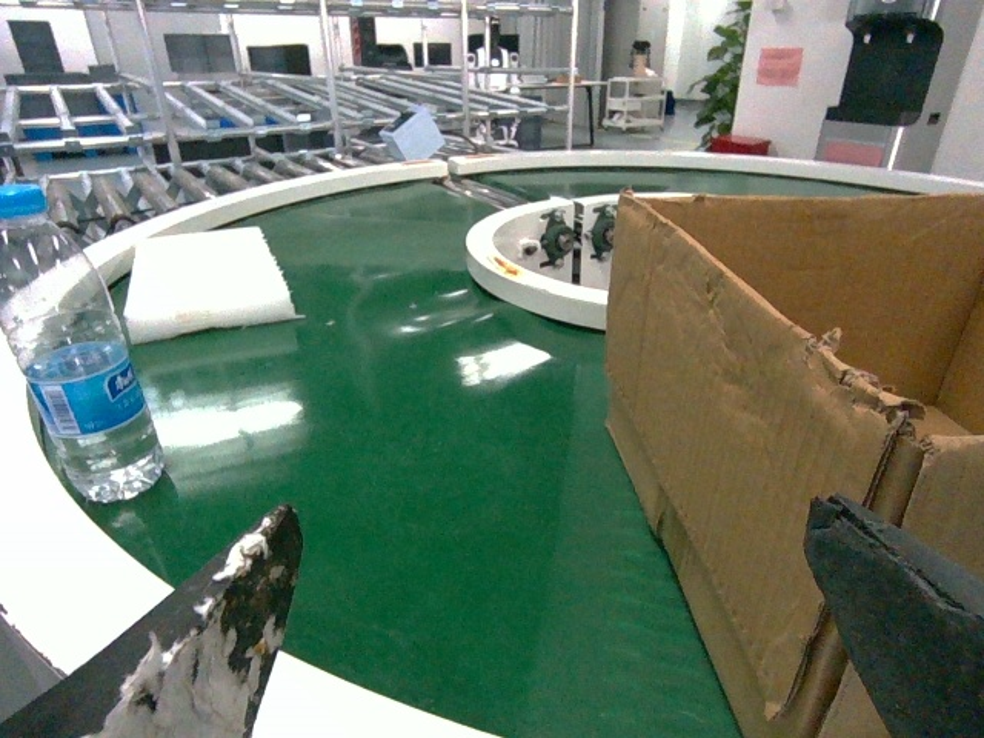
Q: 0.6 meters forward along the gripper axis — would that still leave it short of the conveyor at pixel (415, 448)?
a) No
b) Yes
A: a)
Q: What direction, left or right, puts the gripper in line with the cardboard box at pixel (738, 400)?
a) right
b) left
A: a)
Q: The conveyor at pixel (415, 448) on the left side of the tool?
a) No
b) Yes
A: b)
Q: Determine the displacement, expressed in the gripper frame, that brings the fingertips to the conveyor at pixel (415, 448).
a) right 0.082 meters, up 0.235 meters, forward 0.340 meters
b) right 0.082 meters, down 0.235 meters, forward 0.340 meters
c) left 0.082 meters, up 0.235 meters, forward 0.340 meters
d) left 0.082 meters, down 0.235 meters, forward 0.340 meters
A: d)
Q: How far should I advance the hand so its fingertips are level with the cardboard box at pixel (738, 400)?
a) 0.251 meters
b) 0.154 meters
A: b)
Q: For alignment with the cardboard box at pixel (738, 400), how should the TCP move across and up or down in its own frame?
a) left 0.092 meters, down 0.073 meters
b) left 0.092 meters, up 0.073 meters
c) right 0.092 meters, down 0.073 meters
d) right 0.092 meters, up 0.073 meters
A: c)
